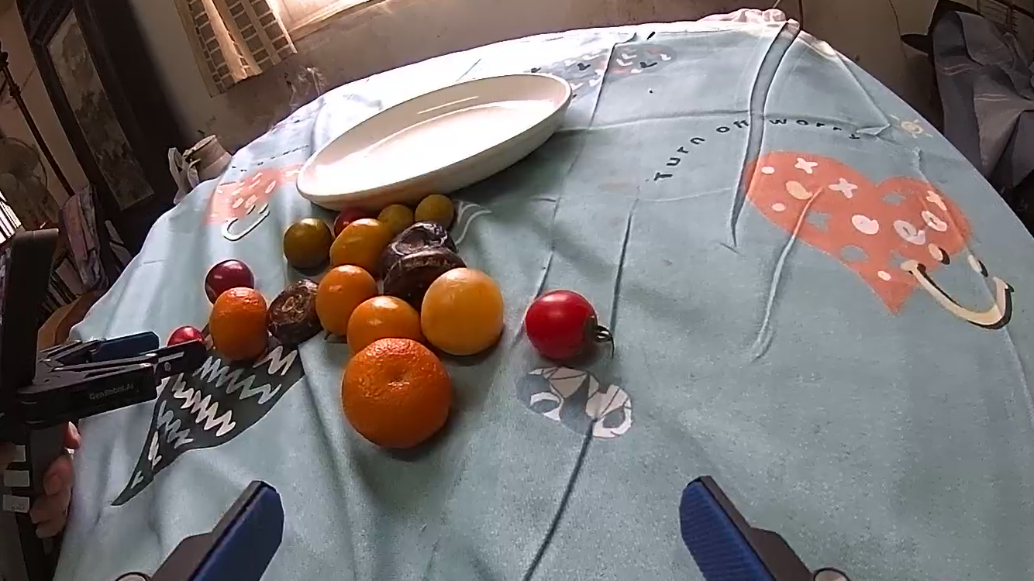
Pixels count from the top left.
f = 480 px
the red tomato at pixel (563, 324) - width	3 cm
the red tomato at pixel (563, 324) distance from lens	19 cm
